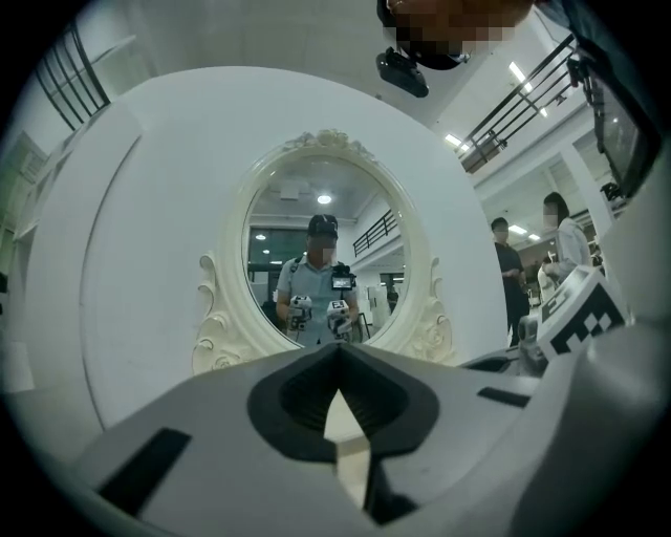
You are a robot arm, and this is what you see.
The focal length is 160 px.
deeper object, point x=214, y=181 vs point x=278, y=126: point x=278, y=126
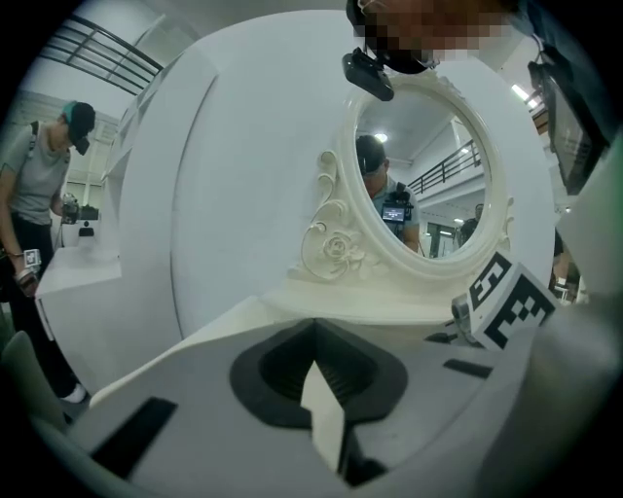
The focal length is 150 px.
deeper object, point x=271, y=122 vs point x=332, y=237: point x=271, y=122
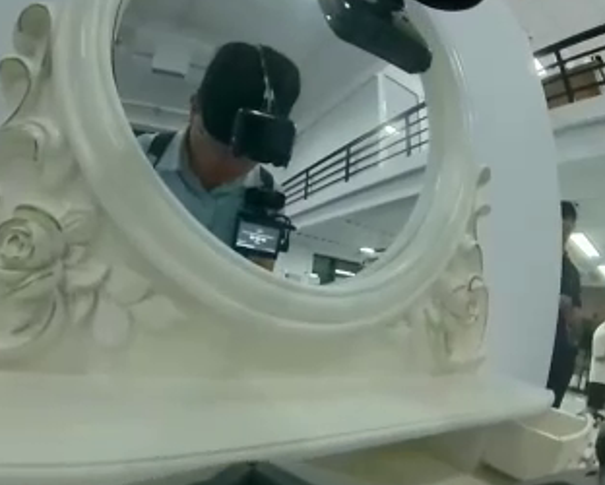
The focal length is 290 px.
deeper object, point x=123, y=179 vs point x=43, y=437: point x=123, y=179
